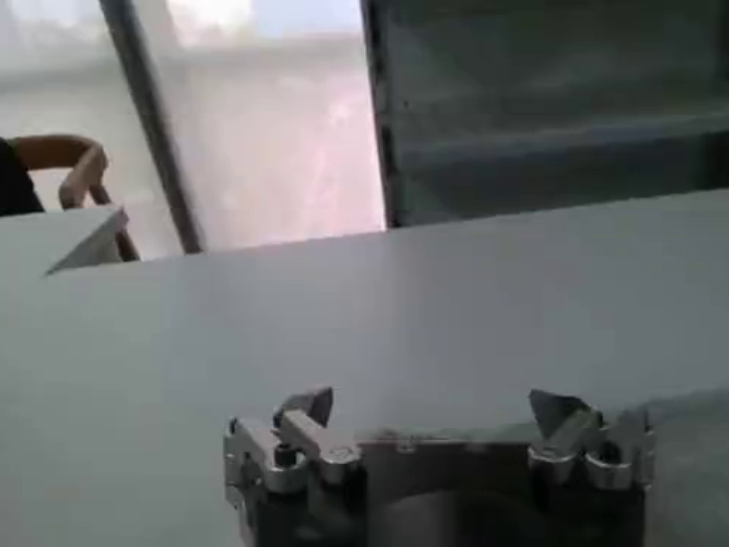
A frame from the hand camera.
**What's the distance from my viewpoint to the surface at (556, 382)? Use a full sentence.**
The z-distance from the camera to the surface at (556, 382) is 27 cm.

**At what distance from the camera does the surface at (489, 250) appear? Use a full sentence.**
The scene depth at the surface at (489, 250) is 42 cm.

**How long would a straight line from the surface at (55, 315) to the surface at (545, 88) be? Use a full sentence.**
Going straight from the surface at (55, 315) to the surface at (545, 88) covers 123 cm.

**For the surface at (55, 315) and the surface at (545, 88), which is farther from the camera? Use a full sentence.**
Ranking the surface at (55, 315) and the surface at (545, 88) by depth, the farther comes out as the surface at (545, 88).

